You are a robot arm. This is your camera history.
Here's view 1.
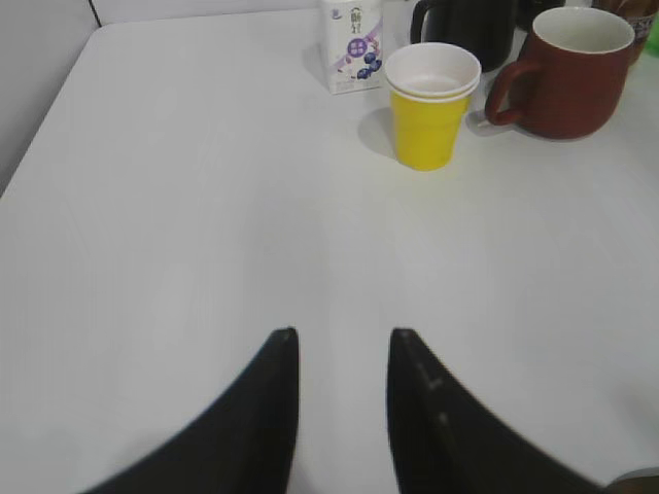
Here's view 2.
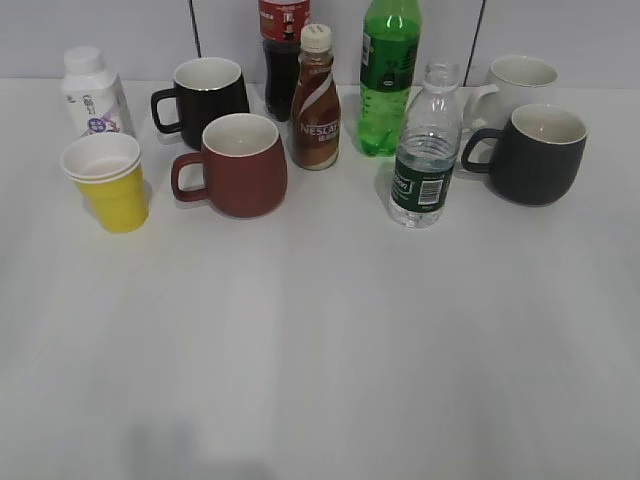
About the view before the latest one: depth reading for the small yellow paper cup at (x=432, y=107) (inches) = 14.9
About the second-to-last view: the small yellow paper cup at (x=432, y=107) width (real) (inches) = 2.3
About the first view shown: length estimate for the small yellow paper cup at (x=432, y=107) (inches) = 4.0
